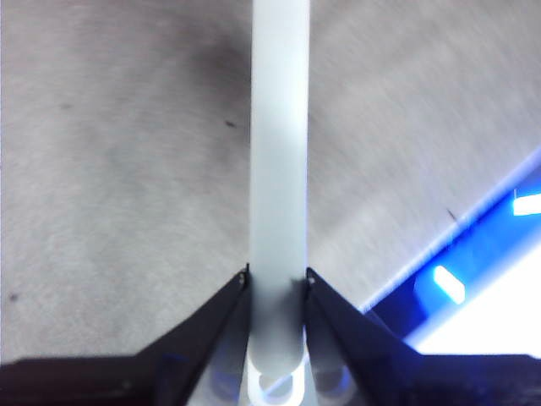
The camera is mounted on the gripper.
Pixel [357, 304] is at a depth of 25.7 cm.
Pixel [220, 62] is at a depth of 26.8 cm.
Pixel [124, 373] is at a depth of 5.5 cm.
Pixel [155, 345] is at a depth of 8.4 cm.
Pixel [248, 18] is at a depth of 26.5 cm.
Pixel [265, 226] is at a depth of 11.5 cm.
